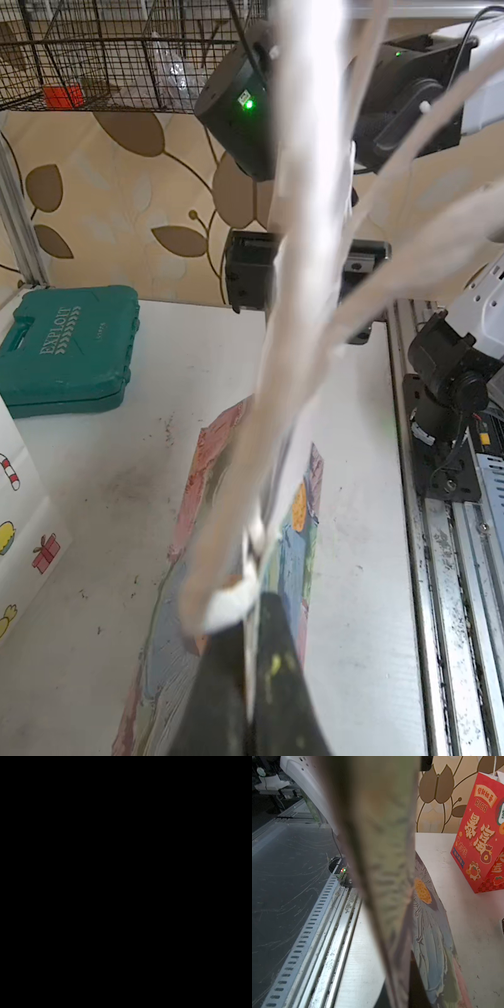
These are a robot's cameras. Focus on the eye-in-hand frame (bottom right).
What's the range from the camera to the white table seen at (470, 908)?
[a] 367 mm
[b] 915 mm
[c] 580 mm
[a]
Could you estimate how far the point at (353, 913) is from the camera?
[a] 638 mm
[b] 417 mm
[b]
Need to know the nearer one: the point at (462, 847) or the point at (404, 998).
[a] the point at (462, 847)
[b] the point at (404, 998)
[b]
